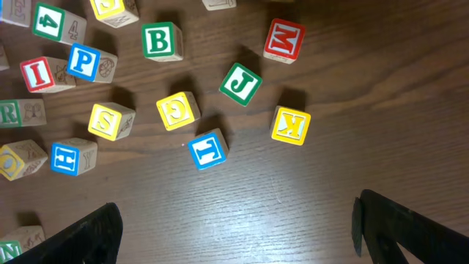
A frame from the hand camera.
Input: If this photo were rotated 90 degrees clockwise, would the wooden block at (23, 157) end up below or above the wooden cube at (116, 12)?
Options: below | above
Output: above
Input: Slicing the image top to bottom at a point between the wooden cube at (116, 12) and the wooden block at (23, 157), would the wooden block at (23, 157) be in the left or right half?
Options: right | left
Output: left
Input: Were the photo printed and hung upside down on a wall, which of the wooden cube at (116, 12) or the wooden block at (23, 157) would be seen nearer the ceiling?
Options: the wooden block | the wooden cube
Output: the wooden block
